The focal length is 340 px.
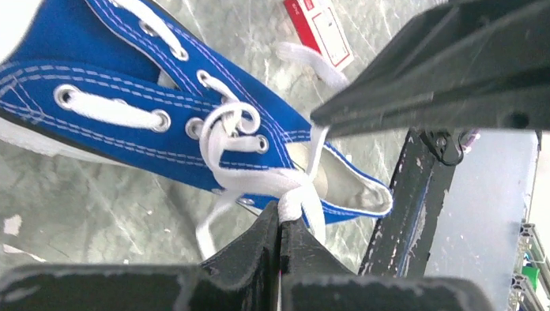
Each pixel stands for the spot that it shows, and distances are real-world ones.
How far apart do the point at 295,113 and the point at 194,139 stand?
0.213ft

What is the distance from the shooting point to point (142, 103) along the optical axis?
0.144 m

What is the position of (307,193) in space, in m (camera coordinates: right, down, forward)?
(0.014, 0.017, 0.146)

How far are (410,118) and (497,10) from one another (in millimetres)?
51

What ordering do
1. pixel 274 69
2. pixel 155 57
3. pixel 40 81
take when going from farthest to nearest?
pixel 274 69 → pixel 155 57 → pixel 40 81

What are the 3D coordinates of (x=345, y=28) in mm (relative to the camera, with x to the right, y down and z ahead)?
(66, -117, 315)

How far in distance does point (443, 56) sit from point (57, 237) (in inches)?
7.35

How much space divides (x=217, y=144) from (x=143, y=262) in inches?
3.49

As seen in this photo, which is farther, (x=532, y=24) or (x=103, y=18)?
(x=103, y=18)

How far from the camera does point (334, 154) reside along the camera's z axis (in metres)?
0.204

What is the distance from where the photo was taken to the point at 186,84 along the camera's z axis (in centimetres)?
15.7

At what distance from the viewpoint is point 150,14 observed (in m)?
0.154

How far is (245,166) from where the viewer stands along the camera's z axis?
17.1cm

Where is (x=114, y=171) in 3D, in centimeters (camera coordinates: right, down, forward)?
(-8.4, 0.9, 18.5)

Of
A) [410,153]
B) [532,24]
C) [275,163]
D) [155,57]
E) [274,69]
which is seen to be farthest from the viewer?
[410,153]

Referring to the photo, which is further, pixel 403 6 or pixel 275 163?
pixel 403 6

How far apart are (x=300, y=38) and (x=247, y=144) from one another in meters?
0.144

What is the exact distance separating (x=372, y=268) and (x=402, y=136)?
14.8 centimetres

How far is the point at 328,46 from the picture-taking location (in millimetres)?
275

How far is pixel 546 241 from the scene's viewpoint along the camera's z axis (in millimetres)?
738

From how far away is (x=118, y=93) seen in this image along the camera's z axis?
0.459ft

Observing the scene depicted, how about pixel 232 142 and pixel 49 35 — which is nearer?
pixel 49 35

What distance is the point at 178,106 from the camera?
0.152 meters
